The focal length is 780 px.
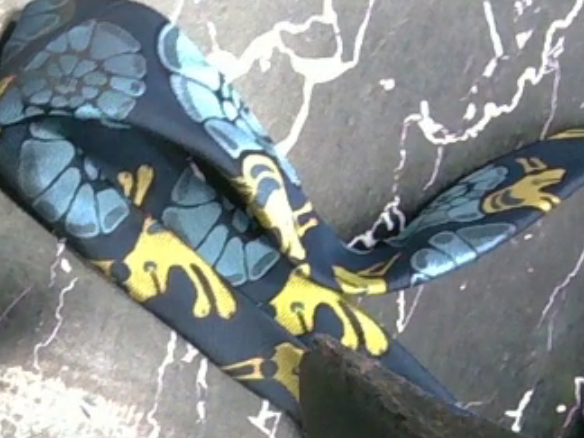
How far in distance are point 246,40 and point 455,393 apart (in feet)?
0.444

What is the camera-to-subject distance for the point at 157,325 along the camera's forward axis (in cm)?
20.7

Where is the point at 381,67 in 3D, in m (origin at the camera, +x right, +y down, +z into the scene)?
(0.024, -0.043, 0.237)

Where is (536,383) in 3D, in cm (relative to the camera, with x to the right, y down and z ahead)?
(8.1, 5.6, 28.9)

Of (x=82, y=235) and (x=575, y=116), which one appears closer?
(x=82, y=235)

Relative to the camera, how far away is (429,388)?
24.2cm

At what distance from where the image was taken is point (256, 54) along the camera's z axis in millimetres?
214

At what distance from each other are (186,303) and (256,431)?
0.176ft

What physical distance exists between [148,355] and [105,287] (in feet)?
0.077

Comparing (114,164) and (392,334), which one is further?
(392,334)

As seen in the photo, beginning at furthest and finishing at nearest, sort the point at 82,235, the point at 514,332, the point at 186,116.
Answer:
the point at 514,332
the point at 82,235
the point at 186,116

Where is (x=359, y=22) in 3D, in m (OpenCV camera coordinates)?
(0.017, -0.055, 0.231)

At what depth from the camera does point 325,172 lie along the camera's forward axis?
231 mm

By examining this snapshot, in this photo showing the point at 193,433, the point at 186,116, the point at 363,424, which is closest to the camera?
the point at 363,424

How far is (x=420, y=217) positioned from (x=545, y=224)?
0.059m

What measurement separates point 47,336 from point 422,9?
0.467 feet

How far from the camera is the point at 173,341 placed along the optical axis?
21.1 cm

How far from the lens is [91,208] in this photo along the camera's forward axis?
0.603 feet

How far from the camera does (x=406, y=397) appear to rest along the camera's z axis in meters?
0.113

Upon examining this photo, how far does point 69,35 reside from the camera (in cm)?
16.2

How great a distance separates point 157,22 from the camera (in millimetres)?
173

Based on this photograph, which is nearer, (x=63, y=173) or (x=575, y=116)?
(x=63, y=173)

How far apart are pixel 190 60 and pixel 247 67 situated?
0.127 feet
